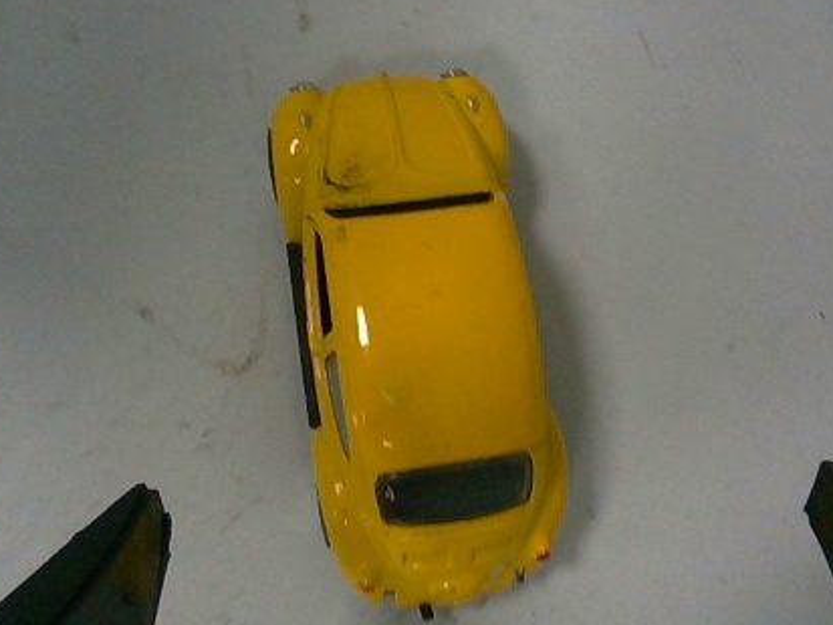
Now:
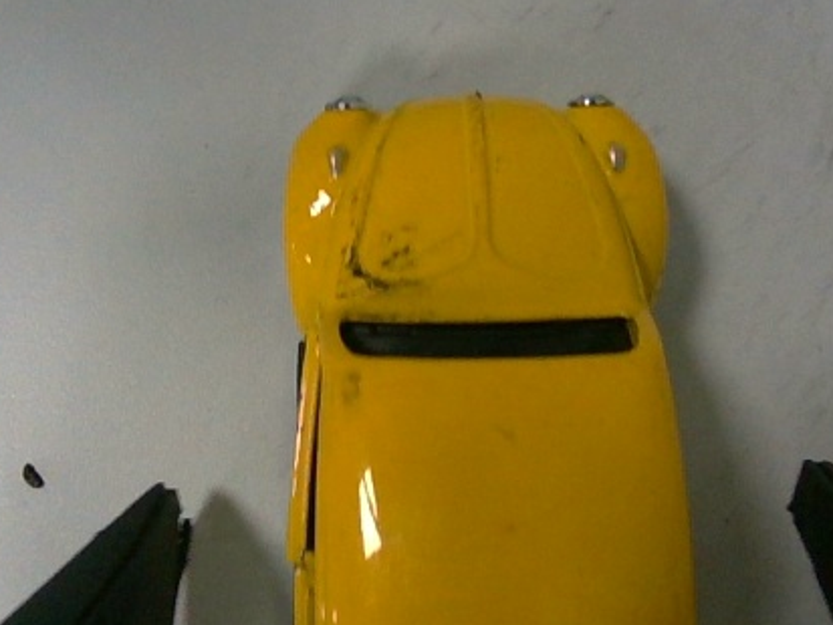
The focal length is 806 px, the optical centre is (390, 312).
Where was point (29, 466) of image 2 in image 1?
out of view
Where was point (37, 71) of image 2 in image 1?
out of view
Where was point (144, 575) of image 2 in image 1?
on the gripper
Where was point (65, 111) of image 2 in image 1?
out of view
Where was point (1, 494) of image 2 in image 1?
out of view
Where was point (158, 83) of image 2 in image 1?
out of view
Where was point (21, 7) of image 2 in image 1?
out of view
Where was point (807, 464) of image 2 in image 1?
on the gripper
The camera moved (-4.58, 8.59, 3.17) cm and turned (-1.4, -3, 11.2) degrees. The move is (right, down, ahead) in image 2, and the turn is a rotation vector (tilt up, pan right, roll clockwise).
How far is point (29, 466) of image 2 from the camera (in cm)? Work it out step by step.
Same point in image 1: out of view, so can't triangulate
Depth ≈ 10.7 cm
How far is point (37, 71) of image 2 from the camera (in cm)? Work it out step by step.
Same point in image 1: out of view, so can't triangulate
Depth ≈ 12.2 cm
